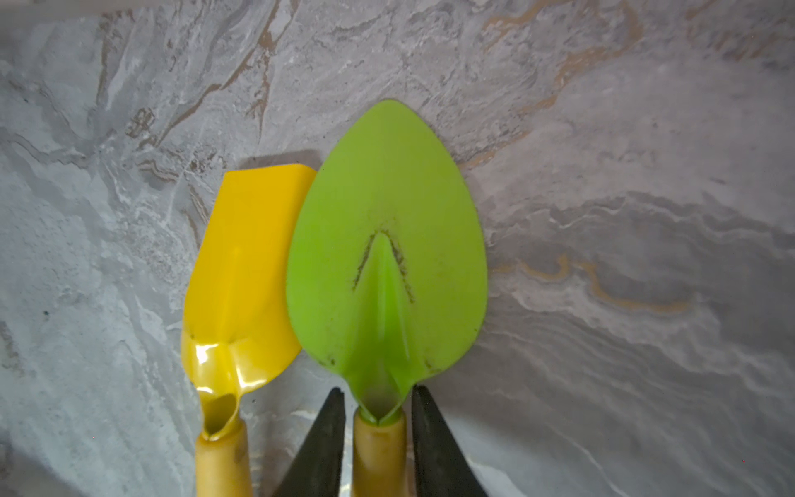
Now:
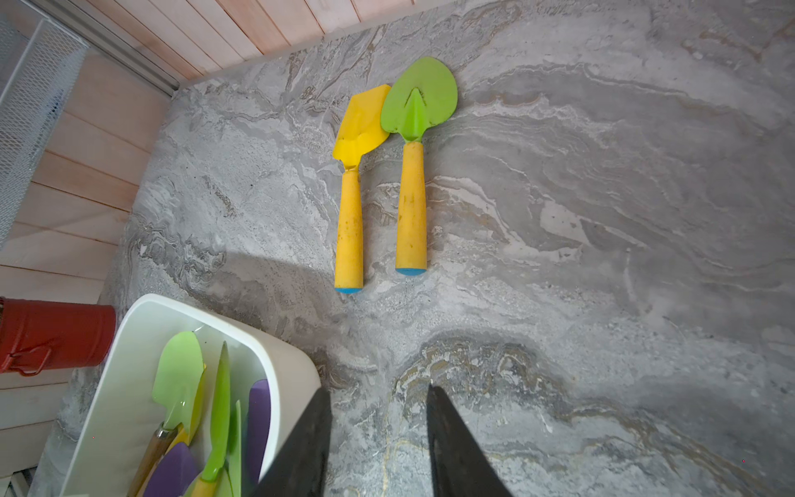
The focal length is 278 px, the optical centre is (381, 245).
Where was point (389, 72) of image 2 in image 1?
[309, 119]
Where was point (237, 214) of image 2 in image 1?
[25, 371]
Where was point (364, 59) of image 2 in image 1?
[253, 68]
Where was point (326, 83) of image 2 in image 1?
[175, 109]
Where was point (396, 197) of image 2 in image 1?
hidden
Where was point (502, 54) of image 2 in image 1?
[588, 146]
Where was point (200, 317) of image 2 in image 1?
out of view
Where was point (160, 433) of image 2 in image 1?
out of view
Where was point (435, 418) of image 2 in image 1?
on the gripper
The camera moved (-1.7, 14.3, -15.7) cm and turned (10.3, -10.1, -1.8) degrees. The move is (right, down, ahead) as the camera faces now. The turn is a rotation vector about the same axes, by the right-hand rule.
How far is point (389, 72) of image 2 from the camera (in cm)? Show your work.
In image 1: (309, 119)
Lens distortion: small, but non-square pixels can throw off triangulation
Depth ≈ 30.0 cm
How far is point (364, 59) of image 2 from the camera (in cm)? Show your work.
In image 1: (253, 68)
Lens distortion: small, but non-square pixels can throw off triangulation
Depth ≈ 32.2 cm
